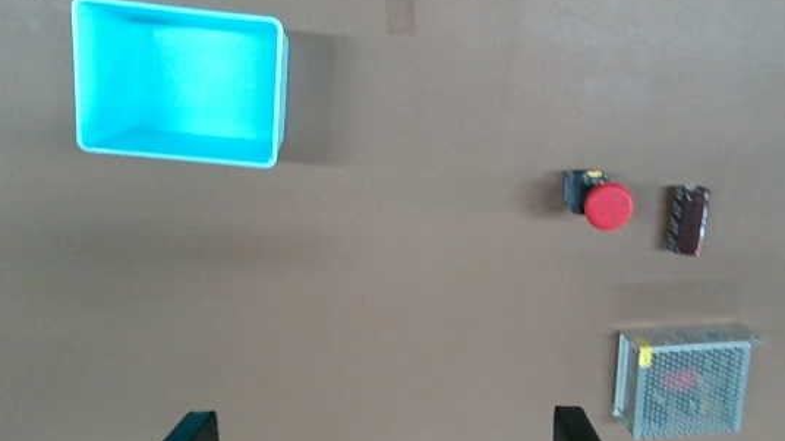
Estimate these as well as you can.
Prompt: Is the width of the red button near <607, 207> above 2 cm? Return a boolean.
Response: True

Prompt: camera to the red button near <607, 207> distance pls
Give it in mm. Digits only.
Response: 444

